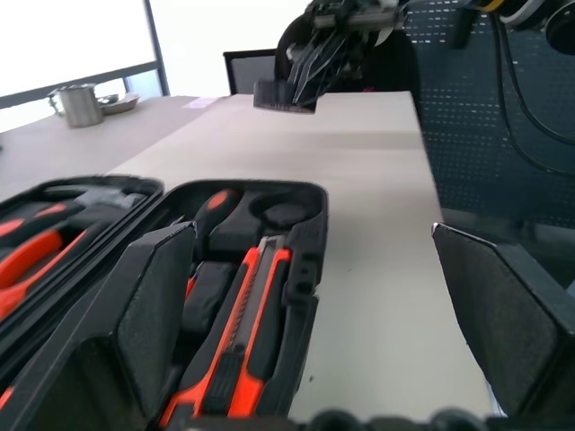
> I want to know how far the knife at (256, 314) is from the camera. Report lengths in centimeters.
approximately 18.6 cm
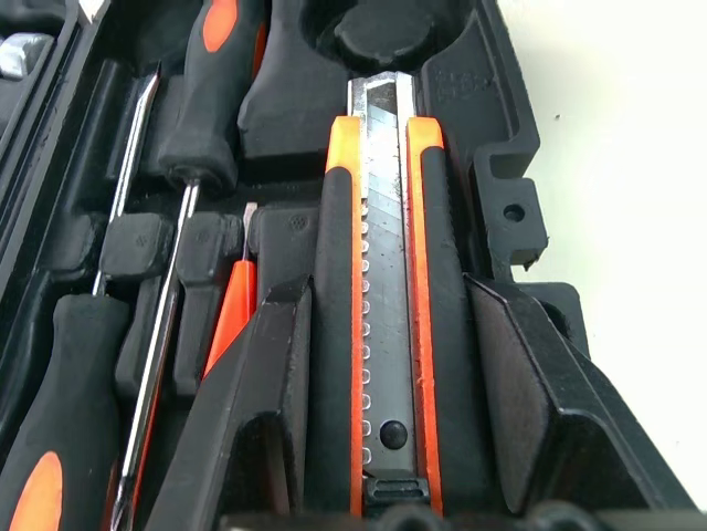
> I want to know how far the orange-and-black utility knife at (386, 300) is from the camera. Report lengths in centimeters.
approximately 9.3 cm
